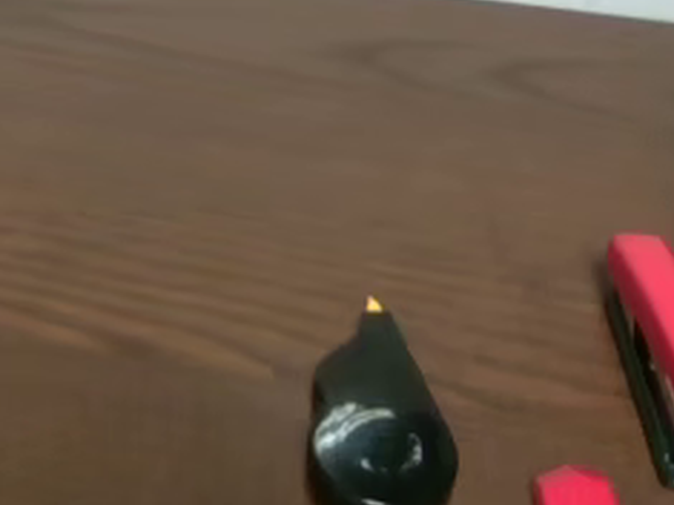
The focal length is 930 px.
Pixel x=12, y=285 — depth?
Estimated at 13.9 in.
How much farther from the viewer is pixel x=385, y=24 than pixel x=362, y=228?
Pixel x=385, y=24 is 6.2 in farther back.
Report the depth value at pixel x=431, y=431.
11.5 in, roughly.
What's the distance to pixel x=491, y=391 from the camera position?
The camera is 13.3 in from pixel x=491, y=391.
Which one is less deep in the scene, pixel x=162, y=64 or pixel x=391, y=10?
Should be pixel x=162, y=64.
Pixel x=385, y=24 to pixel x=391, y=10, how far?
Roughly 0.8 in.
